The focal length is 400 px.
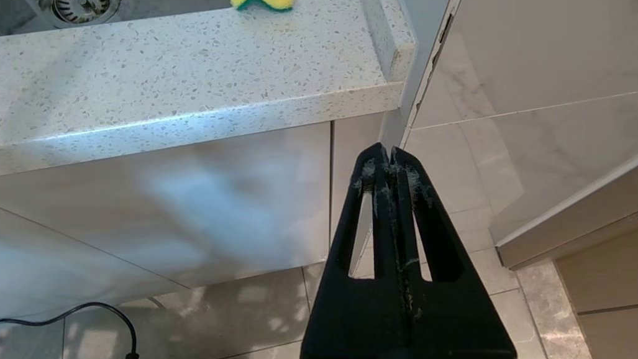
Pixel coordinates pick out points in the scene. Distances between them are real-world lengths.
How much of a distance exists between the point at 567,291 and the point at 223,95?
1045mm

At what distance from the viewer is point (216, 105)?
29.8 cm

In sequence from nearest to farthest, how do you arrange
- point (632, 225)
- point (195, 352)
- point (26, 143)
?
point (26, 143), point (632, 225), point (195, 352)

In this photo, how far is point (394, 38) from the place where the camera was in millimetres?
270

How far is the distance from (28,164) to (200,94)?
0.14 metres

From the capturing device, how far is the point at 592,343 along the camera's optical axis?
0.96 m

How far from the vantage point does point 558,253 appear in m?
0.83

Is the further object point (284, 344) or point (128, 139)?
point (284, 344)

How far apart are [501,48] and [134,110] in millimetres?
262

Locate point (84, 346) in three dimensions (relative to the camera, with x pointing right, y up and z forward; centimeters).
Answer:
(-53.5, -38.4, 96.5)

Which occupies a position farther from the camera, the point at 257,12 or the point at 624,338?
the point at 624,338

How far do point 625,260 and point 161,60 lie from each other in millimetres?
915

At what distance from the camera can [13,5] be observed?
628mm

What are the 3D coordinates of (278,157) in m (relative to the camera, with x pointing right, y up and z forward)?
(-0.041, 0.022, 0.427)

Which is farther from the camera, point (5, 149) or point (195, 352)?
point (195, 352)

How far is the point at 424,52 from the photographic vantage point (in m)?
0.26

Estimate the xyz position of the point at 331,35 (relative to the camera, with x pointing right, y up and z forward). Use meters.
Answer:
(0.011, 0.115, 0.320)

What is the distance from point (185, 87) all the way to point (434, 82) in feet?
0.60

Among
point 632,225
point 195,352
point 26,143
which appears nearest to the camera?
point 26,143

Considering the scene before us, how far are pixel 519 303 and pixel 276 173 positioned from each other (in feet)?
2.76

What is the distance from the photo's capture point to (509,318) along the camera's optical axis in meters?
0.99

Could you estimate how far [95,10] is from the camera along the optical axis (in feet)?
2.04

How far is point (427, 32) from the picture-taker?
0.25 meters
